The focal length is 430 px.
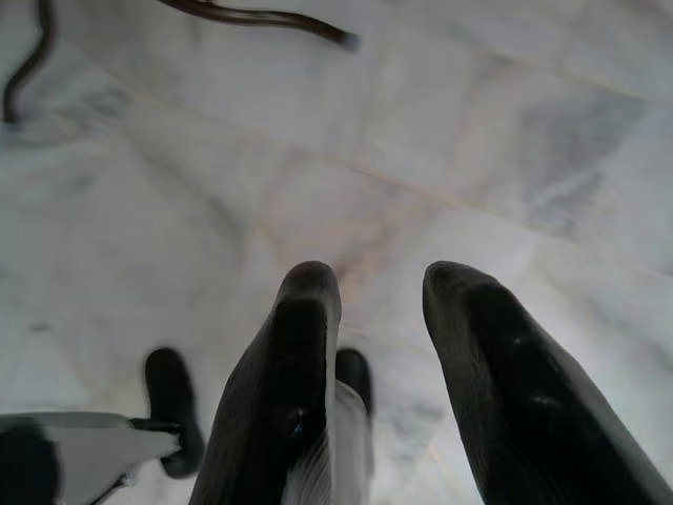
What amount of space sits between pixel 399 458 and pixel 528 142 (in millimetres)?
502

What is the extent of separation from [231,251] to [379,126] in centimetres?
30.5

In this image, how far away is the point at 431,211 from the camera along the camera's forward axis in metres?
0.640

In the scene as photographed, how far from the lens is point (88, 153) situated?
0.832m

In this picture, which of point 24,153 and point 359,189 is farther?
point 24,153

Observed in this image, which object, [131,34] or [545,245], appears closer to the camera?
[545,245]

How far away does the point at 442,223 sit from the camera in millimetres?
636

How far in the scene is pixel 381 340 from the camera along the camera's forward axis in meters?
0.625

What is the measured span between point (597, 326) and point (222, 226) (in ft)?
1.912

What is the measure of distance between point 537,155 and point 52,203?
885 mm

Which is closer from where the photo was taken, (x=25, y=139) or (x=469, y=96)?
(x=469, y=96)

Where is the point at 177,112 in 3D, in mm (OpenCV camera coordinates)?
(-310, -262, 813)

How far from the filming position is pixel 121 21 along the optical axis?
850 millimetres

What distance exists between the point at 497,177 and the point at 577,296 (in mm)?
205

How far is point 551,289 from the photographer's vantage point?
2.006 ft

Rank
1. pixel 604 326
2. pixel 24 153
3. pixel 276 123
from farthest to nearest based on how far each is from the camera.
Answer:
pixel 24 153, pixel 276 123, pixel 604 326

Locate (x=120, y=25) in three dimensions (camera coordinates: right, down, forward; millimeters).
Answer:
(-439, -447, 849)

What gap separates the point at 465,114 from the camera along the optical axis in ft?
2.167

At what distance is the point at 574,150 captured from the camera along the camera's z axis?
63.6 cm

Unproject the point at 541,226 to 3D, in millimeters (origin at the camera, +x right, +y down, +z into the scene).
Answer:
(297, -32, 623)

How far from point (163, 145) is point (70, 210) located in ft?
0.737

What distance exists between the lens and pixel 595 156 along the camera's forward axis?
631mm

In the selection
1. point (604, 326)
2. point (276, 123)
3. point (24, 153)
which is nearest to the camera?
point (604, 326)
